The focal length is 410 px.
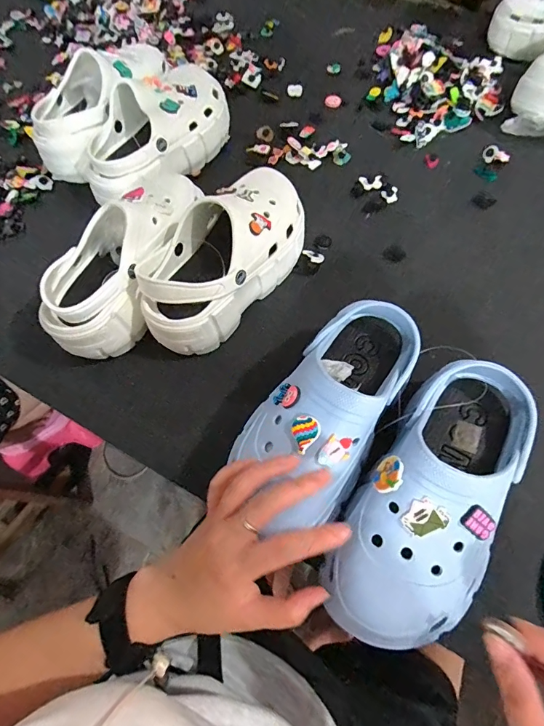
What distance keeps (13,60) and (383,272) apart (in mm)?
832

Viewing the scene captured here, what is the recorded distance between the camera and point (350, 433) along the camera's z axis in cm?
31.3

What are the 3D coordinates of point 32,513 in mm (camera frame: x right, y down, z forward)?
(-595, 373, 1009)

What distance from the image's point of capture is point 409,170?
0.590 meters

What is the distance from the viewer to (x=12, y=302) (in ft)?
2.192

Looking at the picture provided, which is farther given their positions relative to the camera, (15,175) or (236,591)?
(15,175)

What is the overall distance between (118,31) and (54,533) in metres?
1.187

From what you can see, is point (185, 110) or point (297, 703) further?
point (185, 110)

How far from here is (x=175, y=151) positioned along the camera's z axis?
54.4 centimetres

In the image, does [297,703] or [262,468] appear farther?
[297,703]

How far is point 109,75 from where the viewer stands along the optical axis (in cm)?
54.7

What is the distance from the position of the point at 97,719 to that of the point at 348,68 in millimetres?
892

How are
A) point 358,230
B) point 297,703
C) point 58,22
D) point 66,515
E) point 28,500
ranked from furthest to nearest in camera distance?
point 66,515 > point 28,500 > point 58,22 > point 358,230 > point 297,703

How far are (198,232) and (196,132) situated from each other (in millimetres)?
192

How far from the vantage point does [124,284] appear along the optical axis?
42.3 cm

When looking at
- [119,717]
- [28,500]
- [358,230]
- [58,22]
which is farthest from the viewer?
[28,500]

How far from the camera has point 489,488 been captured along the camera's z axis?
0.297 metres

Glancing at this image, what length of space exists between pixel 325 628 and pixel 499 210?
22.80 inches

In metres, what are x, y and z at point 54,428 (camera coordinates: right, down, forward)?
(-0.584, 0.177, 1.094)

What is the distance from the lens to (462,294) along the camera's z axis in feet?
1.623

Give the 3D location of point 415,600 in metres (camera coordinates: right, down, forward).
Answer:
(0.100, 0.165, 0.283)

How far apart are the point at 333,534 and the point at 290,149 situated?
0.556 metres

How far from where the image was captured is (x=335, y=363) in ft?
1.191
